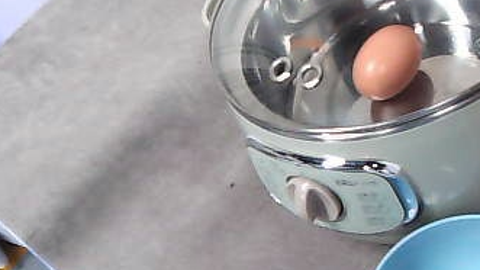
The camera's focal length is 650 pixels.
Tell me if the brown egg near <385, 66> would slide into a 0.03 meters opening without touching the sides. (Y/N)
N.
